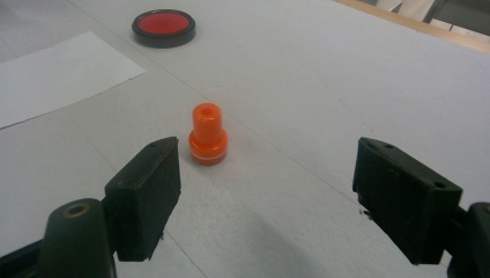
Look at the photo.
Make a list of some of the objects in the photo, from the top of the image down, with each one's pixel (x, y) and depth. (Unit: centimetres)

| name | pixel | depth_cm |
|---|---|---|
| red and black button | [158, 28] | 27.1 |
| white paper sheet | [83, 66] | 23.8 |
| orange plastic peg | [208, 141] | 15.9 |

